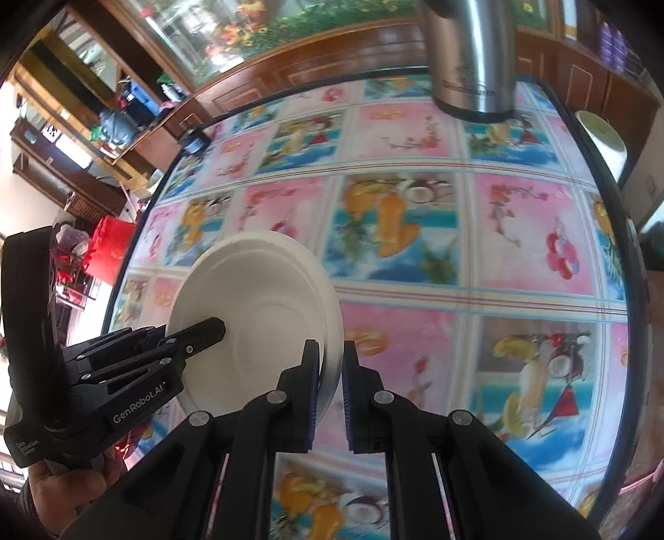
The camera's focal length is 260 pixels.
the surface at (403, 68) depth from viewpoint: 32 cm
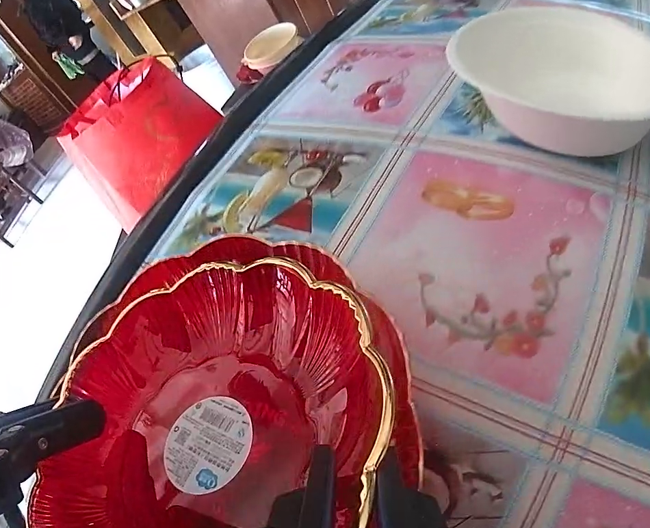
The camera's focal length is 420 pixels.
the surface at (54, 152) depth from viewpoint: 306 cm
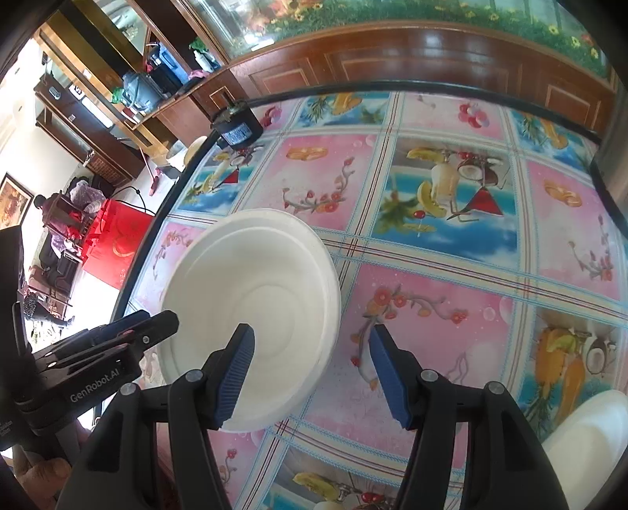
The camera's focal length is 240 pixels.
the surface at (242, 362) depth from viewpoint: 9 cm
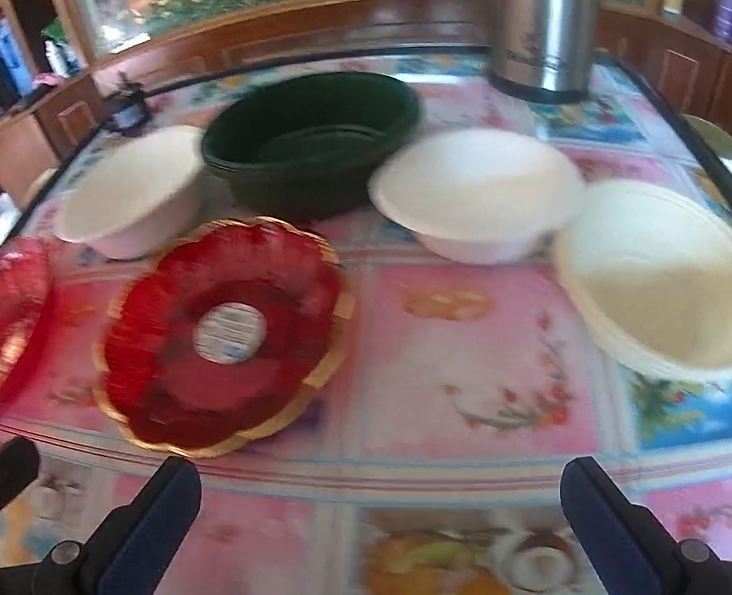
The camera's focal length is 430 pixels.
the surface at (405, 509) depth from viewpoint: 18 cm
